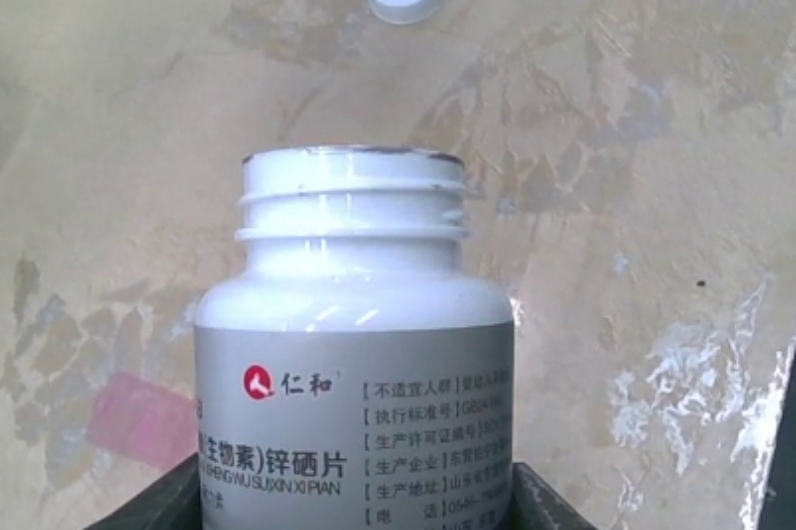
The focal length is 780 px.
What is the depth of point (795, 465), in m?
0.275
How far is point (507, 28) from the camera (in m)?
0.364
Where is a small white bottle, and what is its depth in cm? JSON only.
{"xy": [356, 358], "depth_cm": 10.3}
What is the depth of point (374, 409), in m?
0.104
